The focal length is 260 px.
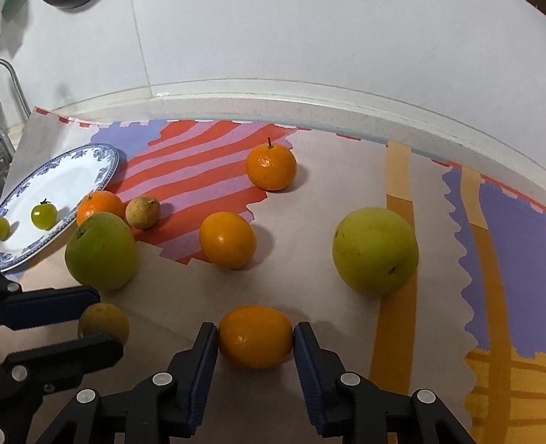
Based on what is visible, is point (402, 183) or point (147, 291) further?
point (402, 183)

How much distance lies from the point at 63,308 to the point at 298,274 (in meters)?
0.135

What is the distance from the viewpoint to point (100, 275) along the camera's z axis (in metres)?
0.126

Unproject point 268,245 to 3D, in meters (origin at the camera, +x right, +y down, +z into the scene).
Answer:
(-0.003, 0.015, 0.175)

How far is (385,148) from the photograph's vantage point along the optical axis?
250 mm

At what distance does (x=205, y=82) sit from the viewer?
28.8cm

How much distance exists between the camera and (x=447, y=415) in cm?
5.0

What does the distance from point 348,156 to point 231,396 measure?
22.6 centimetres

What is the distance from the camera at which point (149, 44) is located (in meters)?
0.259

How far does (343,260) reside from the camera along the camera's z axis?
0.135 metres

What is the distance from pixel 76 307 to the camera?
9.9 centimetres

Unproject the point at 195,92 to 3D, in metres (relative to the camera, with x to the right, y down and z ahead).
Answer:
(-0.095, -0.170, 0.299)

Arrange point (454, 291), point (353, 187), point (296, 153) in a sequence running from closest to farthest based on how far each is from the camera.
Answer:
point (454, 291), point (353, 187), point (296, 153)

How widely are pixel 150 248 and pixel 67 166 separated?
239 mm

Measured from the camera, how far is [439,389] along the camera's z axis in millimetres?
101

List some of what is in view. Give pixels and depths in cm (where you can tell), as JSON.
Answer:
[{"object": "colourful mat", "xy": [508, 242]}, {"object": "white backsplash ledge", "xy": [294, 97], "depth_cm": 26.7}]

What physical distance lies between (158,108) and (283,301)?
311 millimetres

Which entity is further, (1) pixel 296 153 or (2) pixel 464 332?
(1) pixel 296 153
